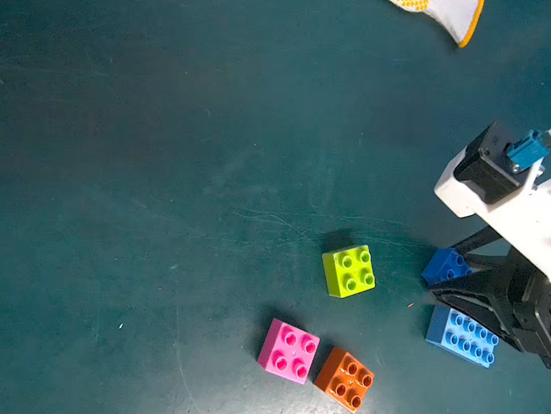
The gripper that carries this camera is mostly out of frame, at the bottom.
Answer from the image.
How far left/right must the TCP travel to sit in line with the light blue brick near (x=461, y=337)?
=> 0.134 metres right
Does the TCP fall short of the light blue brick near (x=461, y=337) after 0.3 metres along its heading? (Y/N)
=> N
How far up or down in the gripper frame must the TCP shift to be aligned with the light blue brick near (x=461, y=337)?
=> 0.137 metres down
